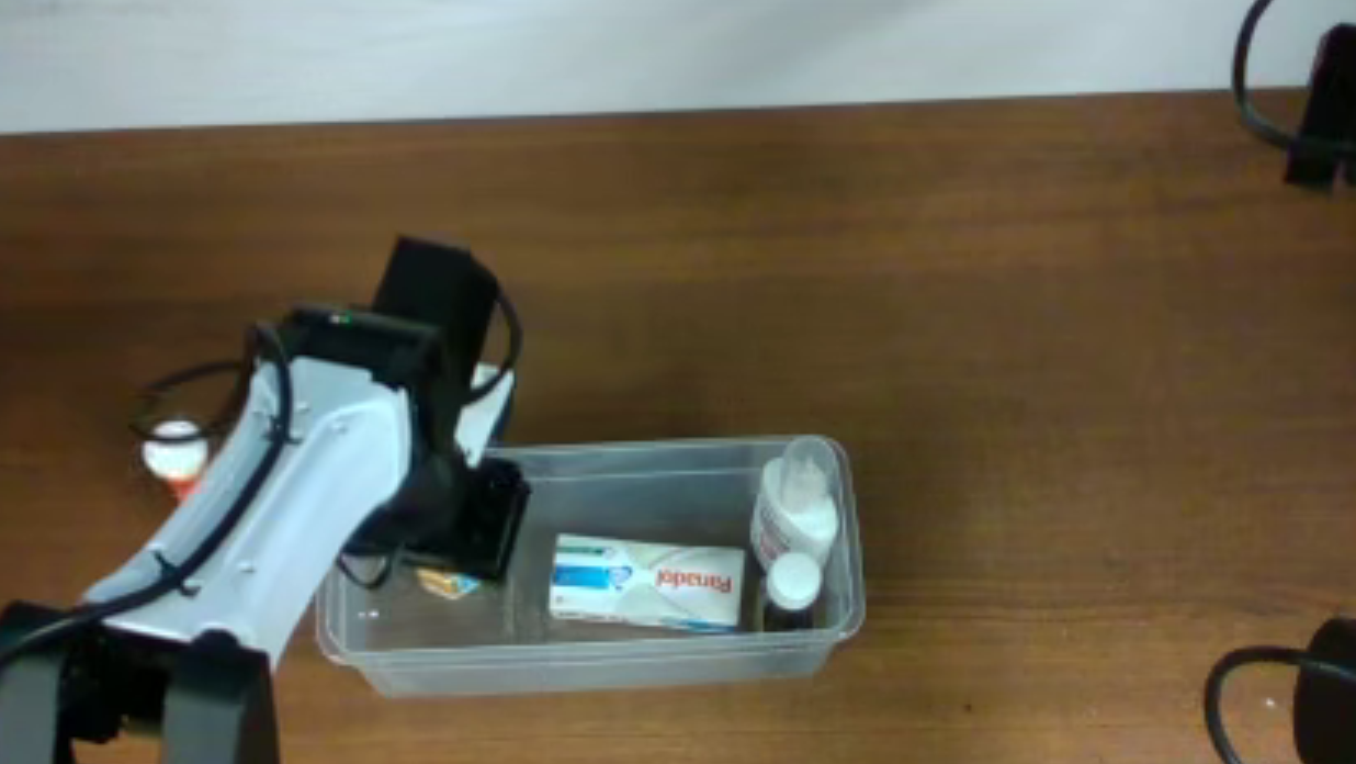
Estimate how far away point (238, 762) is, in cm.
48.4
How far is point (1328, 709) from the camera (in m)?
0.587
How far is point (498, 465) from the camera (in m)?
0.835
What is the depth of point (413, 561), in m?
0.829
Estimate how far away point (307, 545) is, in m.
0.571
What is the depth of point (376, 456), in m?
0.625
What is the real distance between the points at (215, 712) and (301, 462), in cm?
13.4
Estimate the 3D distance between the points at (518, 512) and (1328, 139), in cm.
44.6
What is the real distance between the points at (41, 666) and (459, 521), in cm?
35.0
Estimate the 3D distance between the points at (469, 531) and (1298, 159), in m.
0.447
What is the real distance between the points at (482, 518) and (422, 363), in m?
0.183
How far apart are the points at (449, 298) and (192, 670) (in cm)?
30.2
